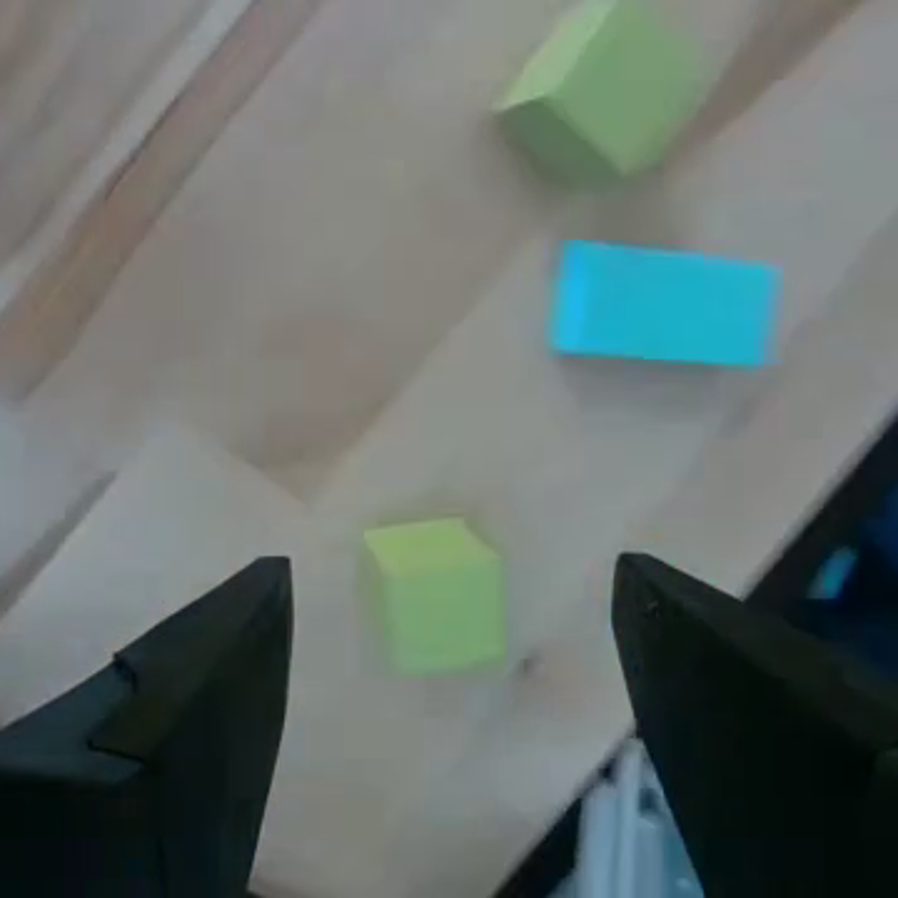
Numbering the items starting from the image's right edge, which gets number 1, the teal bar or the light green cube at (435, 594)?
the teal bar
To put the teal bar dead centre, is aiming the camera a bit more to the left the correct fix?
no
